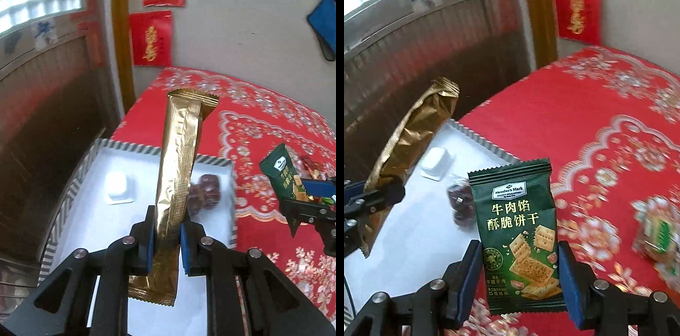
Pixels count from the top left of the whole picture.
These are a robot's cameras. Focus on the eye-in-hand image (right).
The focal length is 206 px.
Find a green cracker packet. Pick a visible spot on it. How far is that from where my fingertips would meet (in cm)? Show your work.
Where the fingertips would meet: at (520, 248), depth ≈ 12.9 cm
Green cracker packet: at (518, 227), depth ≈ 11.6 cm
Forward = object depth - fingertip depth = 11.6 - 12.9 = -1.3 cm
Right of the fingertips ≈ -0.2 cm
Down from the fingertips ≈ -1.6 cm
Straight-line distance = √(forward² + right² + down²) = √((-1.3)² + (-0.2)² + (-1.6)²) = 2.1 cm
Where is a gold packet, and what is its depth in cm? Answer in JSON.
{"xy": [411, 140], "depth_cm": 14.6}
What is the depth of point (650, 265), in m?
0.182
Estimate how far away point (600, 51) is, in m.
0.439
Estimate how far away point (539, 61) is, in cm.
61.6
